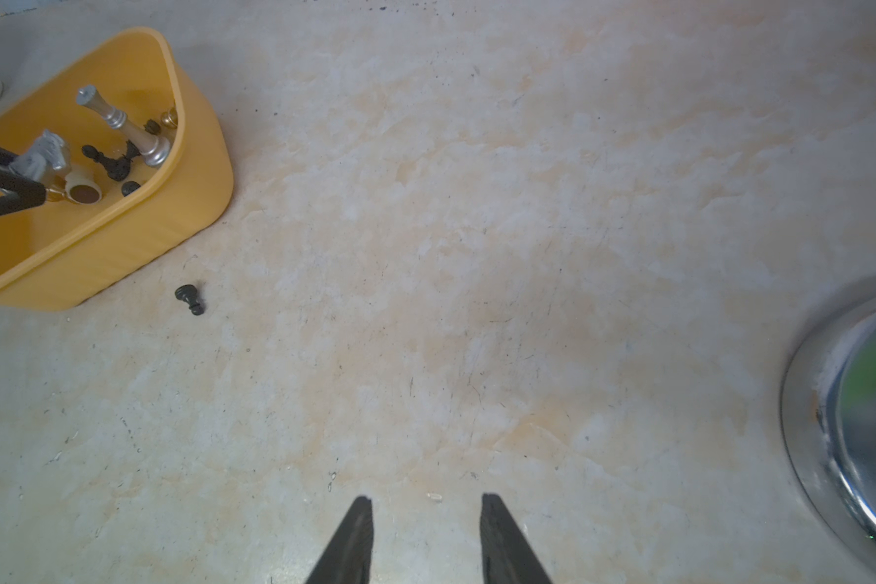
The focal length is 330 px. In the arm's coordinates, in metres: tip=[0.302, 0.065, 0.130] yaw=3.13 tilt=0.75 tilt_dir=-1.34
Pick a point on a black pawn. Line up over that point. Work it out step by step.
Black pawn: at (185, 292)
Going straight down, the gripper lands at: (471, 445)
Error right in the picture ≈ -0.229 m
Error up in the picture ≈ 0.103 m
Picture right, in the arm's axes = (cos(yaw), sin(yaw)) = (cos(3.13), sin(3.13)) = (-1.000, 0.012)
Picture up, in the arm's axes = (-sin(yaw), cos(yaw)) = (-0.012, -1.000)
Move = error right × picture right + error up × picture up = -0.229 × (-1.000, 0.012) + 0.103 × (-0.012, -1.000) = (0.228, -0.106) m
Target = tip + move = (0.302, 0.065) + (0.228, -0.106) = (0.530, -0.041) m
Length of the move = √(0.228² + (-0.106)²) = 0.251 m
Lined up before moving (within 0.02 m)? 0.251 ≥ 0.02, so no
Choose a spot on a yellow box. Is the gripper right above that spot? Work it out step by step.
Yellow box: at (41, 257)
Going straight down, the gripper lands at: (471, 445)
Error right in the picture ≈ -0.300 m
Error up in the picture ≈ 0.116 m
Picture right, in the arm's axes = (cos(yaw), sin(yaw)) = (cos(3.13), sin(3.13)) = (-1.000, 0.012)
Picture up, in the arm's axes = (-sin(yaw), cos(yaw)) = (-0.012, -1.000)
Move = error right × picture right + error up × picture up = -0.300 × (-1.000, 0.012) + 0.116 × (-0.012, -1.000) = (0.299, -0.120) m
Target = tip + move = (0.302, 0.065) + (0.299, -0.120) = (0.601, -0.055) m
Length of the move = √(0.299² + (-0.120)²) = 0.322 m
Lined up (within 0.02 m)? 0.322 ≥ 0.02, so no
